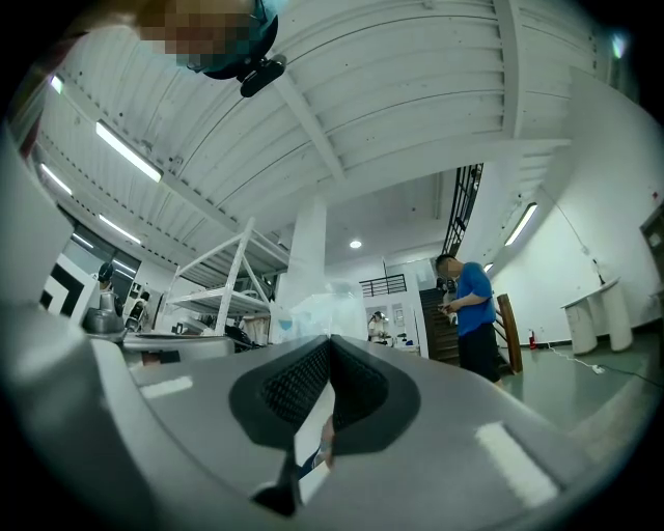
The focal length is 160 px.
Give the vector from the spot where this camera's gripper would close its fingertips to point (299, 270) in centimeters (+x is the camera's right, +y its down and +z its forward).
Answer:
(-26.0, 2.5, 113.0)

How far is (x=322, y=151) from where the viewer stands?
1.29 metres

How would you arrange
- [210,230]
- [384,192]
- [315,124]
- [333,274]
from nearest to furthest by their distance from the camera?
1. [315,124]
2. [210,230]
3. [384,192]
4. [333,274]

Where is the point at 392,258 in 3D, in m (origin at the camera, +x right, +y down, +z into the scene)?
(2.626, -0.073, 6.616)

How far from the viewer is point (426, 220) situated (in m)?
5.92

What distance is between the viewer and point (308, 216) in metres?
1.52

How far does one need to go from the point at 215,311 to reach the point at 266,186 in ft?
5.47

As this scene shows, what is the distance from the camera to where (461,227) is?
3.33 m

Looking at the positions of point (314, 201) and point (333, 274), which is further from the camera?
point (333, 274)

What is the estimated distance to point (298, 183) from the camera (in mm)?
1791

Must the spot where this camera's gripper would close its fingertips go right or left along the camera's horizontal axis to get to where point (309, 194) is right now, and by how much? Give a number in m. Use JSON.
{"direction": "left", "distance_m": 0.258}

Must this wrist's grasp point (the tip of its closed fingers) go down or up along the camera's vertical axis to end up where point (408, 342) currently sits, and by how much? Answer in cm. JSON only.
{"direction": "down", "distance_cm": 143.9}

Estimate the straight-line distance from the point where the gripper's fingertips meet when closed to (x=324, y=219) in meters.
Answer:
1.70

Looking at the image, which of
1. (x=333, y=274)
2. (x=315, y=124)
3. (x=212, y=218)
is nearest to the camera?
(x=315, y=124)

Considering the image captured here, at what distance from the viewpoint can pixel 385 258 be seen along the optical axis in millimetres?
6805

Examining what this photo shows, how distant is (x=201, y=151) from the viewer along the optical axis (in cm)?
127.2

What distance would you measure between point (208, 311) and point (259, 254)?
119.2 cm

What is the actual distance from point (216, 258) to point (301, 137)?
1.46 m

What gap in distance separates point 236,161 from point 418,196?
214.94 inches

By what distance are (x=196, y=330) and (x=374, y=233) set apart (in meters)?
6.58

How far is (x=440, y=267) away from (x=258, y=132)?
87.44 inches

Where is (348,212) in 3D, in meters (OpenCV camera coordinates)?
(0.569, -1.793, 5.650)

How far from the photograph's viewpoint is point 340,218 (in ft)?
19.45

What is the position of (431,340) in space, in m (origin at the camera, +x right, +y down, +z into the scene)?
(1.508, 1.234, 2.023)

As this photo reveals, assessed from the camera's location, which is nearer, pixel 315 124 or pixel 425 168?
pixel 315 124

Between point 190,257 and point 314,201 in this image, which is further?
point 190,257

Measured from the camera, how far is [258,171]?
161.0 centimetres
